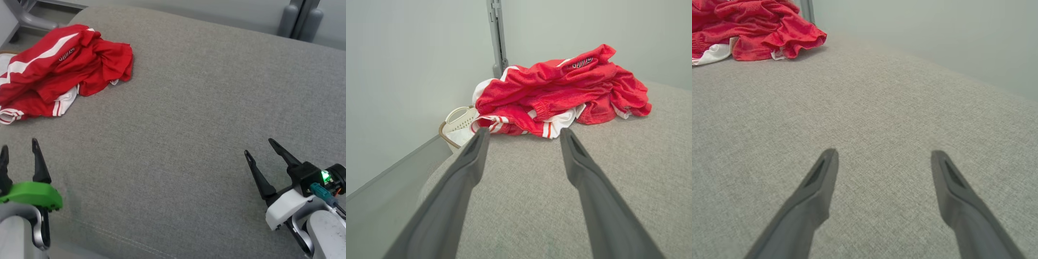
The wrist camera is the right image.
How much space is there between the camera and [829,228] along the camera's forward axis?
0.152m

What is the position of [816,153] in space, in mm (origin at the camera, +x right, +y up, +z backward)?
(-42, -21, -206)

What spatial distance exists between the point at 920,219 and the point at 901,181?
33mm

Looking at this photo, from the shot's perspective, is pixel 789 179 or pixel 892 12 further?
pixel 892 12

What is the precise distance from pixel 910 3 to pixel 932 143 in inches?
23.95

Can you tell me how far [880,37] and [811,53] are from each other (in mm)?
482

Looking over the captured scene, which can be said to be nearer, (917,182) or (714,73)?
(917,182)

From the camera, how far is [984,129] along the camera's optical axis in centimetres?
22.6

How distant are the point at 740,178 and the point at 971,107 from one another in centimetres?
23.9

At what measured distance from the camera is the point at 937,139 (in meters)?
0.214

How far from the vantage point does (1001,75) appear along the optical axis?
57.5cm

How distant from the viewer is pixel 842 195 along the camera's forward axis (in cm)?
17.1

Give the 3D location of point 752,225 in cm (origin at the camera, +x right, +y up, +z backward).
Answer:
(-7.6, -6.5, -15.9)

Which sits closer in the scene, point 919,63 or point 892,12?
point 919,63

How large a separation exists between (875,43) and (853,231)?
1.279 feet

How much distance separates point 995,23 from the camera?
1.759 feet

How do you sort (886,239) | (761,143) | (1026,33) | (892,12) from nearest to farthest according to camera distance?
(886,239), (761,143), (1026,33), (892,12)

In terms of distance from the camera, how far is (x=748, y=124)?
245mm

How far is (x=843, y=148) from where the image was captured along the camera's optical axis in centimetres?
20.8

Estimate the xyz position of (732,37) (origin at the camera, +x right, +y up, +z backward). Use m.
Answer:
(-0.207, 0.145, -0.378)

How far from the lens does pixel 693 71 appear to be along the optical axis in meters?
0.365

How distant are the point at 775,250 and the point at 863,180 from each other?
12.1cm

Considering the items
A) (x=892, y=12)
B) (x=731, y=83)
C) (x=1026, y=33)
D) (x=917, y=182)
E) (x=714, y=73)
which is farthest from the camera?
(x=892, y=12)
